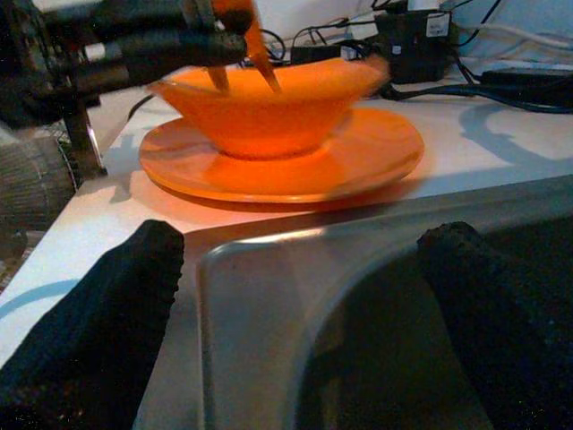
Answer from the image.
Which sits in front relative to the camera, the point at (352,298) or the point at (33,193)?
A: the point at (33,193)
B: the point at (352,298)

B

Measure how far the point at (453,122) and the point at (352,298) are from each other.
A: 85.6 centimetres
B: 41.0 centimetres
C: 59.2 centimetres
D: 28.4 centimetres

D

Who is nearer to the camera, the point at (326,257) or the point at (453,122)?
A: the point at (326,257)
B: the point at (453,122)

A

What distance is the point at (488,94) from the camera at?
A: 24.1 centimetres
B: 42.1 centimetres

B

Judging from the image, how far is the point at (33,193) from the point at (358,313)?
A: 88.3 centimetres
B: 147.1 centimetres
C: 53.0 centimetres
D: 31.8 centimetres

C

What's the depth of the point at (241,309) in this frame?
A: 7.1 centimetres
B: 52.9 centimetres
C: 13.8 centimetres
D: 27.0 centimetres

C

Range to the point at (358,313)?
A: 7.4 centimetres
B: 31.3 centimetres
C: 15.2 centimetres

C

